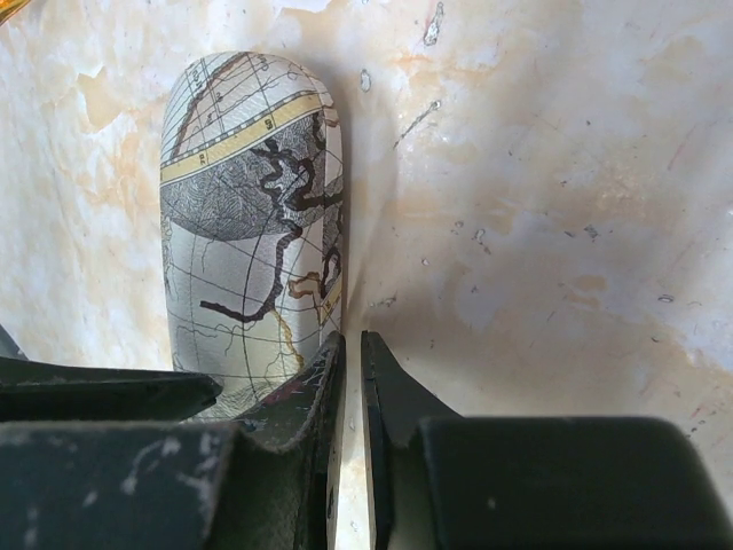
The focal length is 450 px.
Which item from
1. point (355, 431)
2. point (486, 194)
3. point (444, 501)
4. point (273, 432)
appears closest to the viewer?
point (444, 501)

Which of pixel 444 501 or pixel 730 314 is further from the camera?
pixel 730 314

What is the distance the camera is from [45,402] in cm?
11.4

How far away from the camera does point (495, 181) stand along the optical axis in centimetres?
11.9

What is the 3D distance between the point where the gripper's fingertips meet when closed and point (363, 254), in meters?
0.028

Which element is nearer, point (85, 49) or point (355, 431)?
point (355, 431)

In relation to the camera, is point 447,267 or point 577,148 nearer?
point 577,148

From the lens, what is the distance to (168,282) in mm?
149

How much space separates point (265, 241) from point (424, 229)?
4.7 centimetres

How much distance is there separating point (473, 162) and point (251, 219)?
0.063 metres

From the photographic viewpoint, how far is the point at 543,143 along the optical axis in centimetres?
11.0

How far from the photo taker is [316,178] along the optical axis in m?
0.125

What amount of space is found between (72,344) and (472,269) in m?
0.306

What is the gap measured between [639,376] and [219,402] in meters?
0.122

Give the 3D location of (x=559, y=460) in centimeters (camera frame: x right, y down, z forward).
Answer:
(1.4, 1.3, 3.2)

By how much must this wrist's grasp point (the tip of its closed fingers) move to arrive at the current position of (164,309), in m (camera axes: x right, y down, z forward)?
(-0.101, -0.004, 0.082)

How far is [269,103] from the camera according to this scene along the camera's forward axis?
0.393 ft

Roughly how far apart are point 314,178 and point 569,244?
0.069 metres

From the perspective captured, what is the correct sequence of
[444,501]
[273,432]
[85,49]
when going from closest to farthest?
[444,501], [273,432], [85,49]

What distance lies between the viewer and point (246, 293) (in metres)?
0.133

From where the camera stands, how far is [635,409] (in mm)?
111

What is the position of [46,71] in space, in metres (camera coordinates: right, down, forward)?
(-0.181, -0.117, 0.251)

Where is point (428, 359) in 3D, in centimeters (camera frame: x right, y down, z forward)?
(2.0, 2.6, 14.3)

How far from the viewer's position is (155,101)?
198 millimetres

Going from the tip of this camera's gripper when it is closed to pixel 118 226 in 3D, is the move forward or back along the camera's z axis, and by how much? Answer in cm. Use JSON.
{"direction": "forward", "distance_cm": 9.2}

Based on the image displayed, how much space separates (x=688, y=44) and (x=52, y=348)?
408 mm

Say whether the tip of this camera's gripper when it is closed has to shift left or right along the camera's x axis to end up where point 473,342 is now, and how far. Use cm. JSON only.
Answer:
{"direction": "right", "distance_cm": 3.5}
